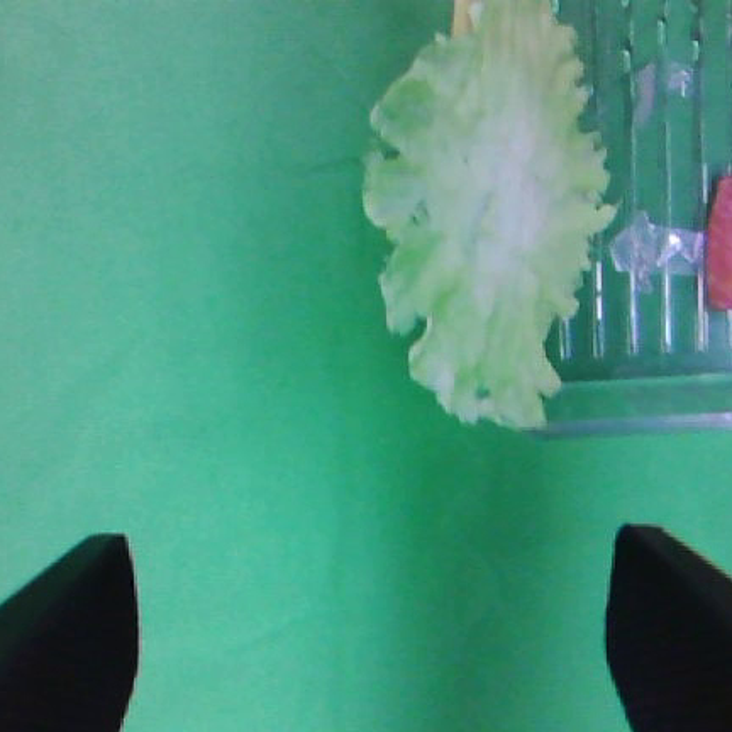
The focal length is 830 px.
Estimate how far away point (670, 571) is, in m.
0.10
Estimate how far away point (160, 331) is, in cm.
27.0
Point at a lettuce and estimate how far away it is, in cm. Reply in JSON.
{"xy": [483, 170], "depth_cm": 19.9}
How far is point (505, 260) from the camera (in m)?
0.21
